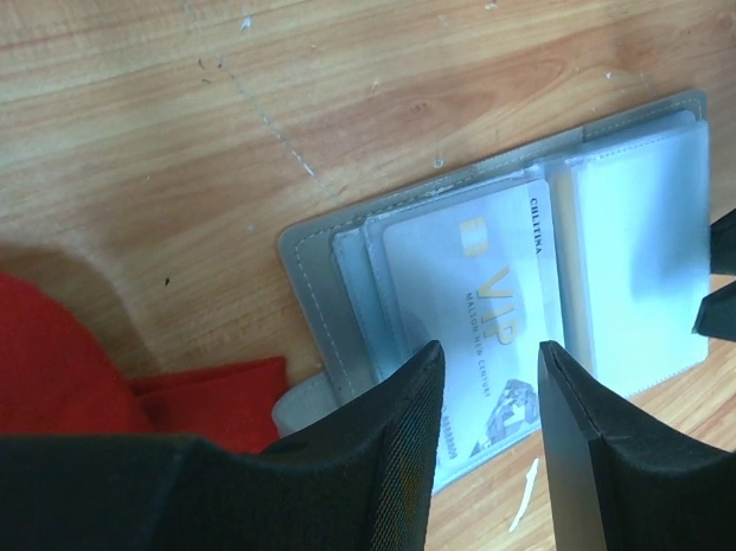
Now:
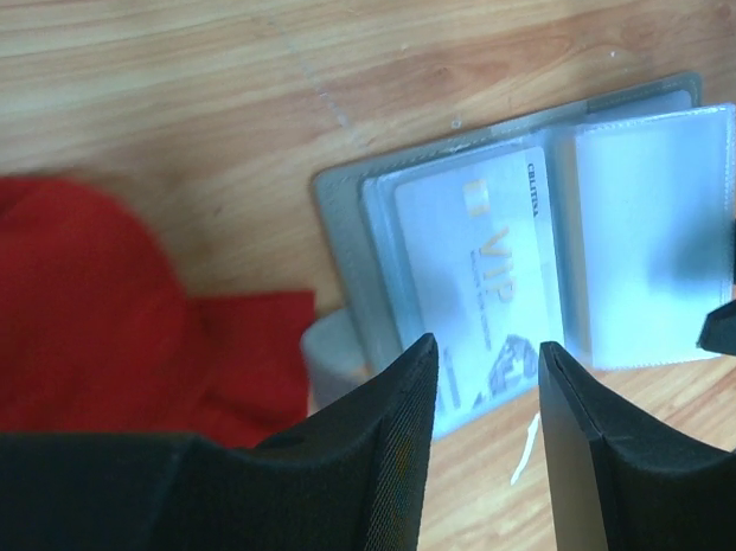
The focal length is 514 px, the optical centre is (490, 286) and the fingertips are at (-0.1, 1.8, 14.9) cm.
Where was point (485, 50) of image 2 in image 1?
[467, 80]
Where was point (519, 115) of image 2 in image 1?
[508, 149]
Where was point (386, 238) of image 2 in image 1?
[372, 288]
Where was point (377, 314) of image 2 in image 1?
[358, 374]
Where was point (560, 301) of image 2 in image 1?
[563, 338]
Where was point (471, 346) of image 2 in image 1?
[468, 393]
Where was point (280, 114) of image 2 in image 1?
[236, 167]
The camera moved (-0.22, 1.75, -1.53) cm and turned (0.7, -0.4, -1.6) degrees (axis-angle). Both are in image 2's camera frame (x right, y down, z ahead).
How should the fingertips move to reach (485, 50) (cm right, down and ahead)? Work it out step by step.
Same point in image 1: (467, 80)
Lens distortion: small
Corrected for the turn = (467, 80) rotated by (-0.7, 0.4, 1.6) degrees = (476, 87)
Shift in y = 87 − 50 = 37 px
Pixels from centre = 87 − 286 = -199 px
Depth = (focal length × move down − pixels from centre × move ahead) / shift = (514 × 1.75 − (-199) × (-1.53)) / 37 = (899.5 − 304.47) / 37 = 595.03 / 37 = 16.1 cm
Right of the camera = (x − centre x) × depth / focal length = (485 − 490) × 16.1 / 514 = -0.2 cm
Down from the camera = (y − centre y) × depth / focal length = (50 − 286) × 16.1 / 514 = -7.4 cm
From the fingertips = (right, down, depth) − fingertips = (-0.2, -7.4, 16.1) − (-0.1, 1.8, 14.9) = (-0.1, -9.2, 1.2) cm
Between the fingers? no
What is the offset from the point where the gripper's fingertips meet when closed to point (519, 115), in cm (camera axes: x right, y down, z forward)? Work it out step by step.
Same point in image 1: (508, 149)
Lens distortion: small
Corrected for the turn = (508, 149) rotated by (-0.7, 0.4, 1.6) degrees = (515, 156)
Shift in y = 156 − 115 = 41 px
Pixels from centre = 156 − 286 = -130 px
Depth = (focal length × move down − pixels from centre × move ahead) / shift = (514 × 1.75 − (-130) × (-1.53)) / 41 = (899.5 − 198.9) / 41 = 700.6 / 41 = 17.1 cm
Right of the camera = (x − centre x) × depth / focal length = (519 − 490) × 17.1 / 514 = 1.0 cm
Down from the camera = (y − centre y) × depth / focal length = (115 − 286) × 17.1 / 514 = -5.7 cm
From the fingertips = (right, down, depth) − fingertips = (1.0, -5.7, 17.1) − (-0.1, 1.8, 14.9) = (1.1, -7.5, 2.2) cm
Between the fingers? no
